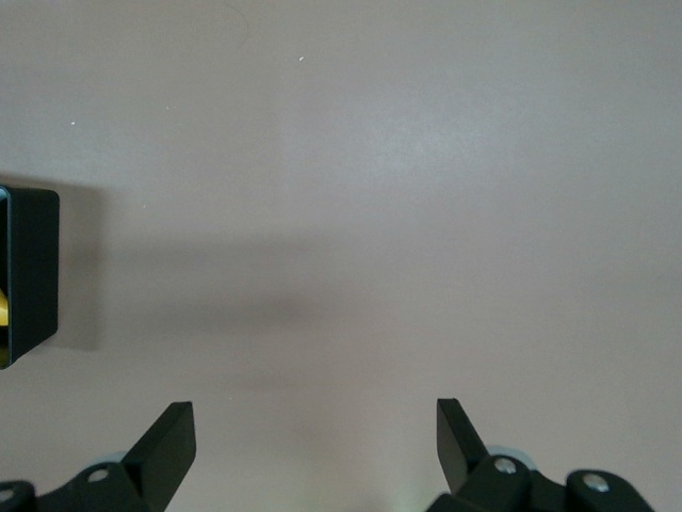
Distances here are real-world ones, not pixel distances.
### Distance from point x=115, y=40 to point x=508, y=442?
About 83.1cm apart.

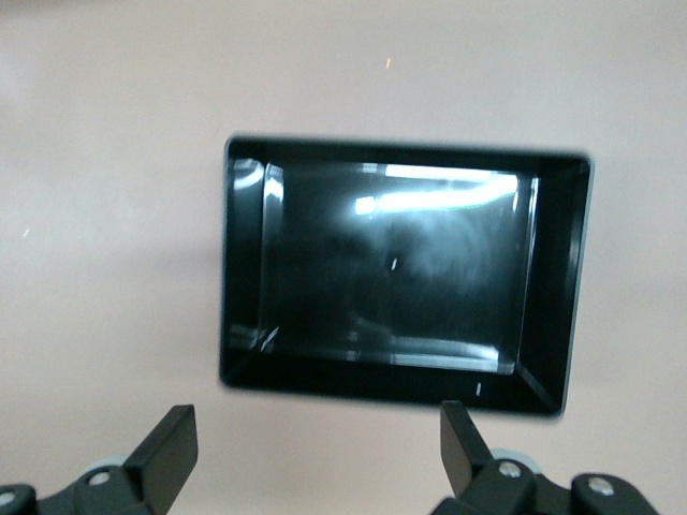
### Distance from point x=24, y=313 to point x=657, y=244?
About 74.5cm apart.

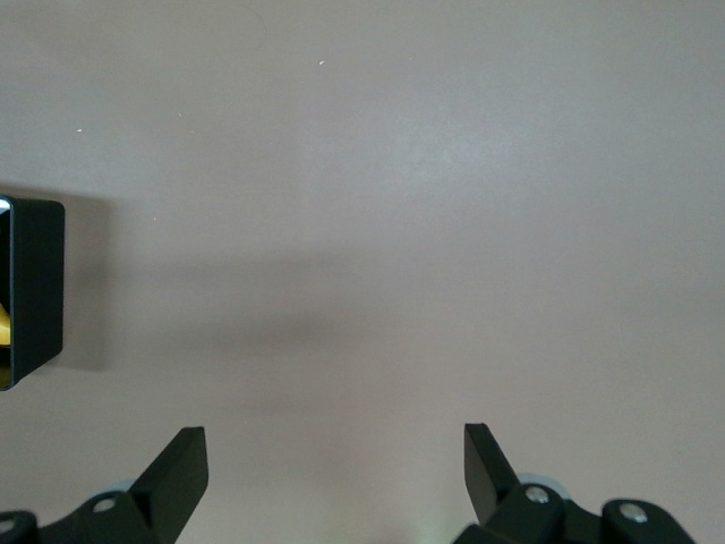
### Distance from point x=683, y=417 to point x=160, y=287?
About 77.8cm apart.

